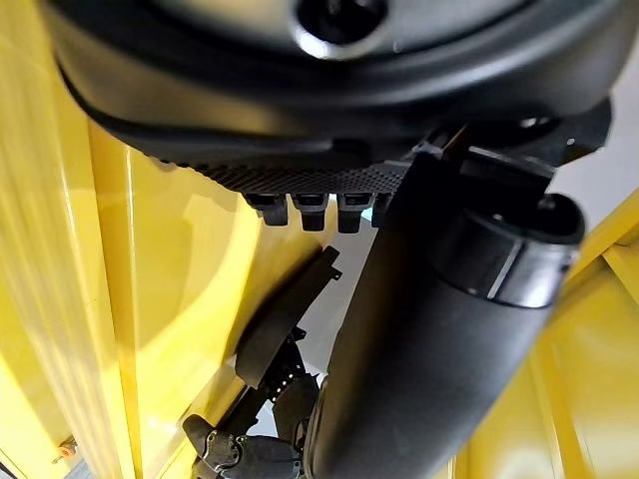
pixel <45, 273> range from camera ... 5 inches
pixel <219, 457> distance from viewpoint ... 11 inches
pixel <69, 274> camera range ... 5 inches
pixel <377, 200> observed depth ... 5 inches
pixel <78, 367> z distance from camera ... 6 inches
